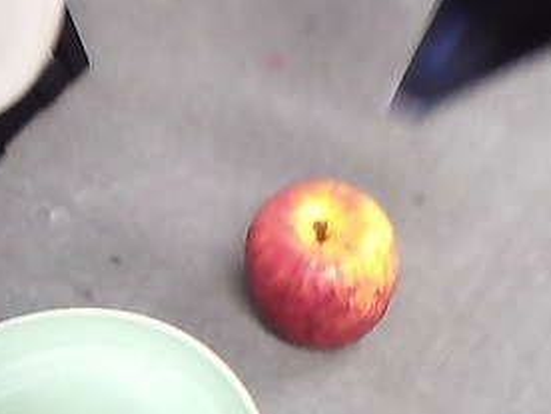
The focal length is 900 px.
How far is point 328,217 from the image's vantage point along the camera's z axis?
0.409 metres

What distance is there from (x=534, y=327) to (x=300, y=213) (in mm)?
130

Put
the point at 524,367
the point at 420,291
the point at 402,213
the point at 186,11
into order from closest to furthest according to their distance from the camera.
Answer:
the point at 524,367 < the point at 420,291 < the point at 402,213 < the point at 186,11

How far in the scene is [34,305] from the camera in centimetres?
47.5

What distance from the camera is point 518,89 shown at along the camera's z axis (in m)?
0.524

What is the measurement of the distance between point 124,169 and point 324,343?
0.171m

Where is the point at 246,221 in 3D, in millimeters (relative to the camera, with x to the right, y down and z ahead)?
(-16, 8, 491)

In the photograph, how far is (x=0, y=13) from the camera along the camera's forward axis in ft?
1.670

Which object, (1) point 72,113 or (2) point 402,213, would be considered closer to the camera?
(2) point 402,213

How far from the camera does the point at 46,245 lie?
49.7 cm

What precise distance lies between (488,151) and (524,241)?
0.202 feet

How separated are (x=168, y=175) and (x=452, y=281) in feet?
0.559

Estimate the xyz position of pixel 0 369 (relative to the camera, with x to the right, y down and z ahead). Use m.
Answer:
(-0.132, 0.078, 0.440)

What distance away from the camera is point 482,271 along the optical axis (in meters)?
0.457

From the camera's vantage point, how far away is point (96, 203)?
0.510 meters

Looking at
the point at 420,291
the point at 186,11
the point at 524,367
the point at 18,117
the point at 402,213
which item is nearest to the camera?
the point at 524,367

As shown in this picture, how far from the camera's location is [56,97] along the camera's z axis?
55.9 centimetres

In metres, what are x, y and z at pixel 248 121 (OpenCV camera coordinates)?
(-0.015, -0.049, 0.532)

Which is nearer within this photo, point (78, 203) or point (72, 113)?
point (78, 203)

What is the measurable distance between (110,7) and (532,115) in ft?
0.902

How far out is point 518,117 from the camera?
51.2 centimetres

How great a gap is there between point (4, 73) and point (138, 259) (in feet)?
0.413
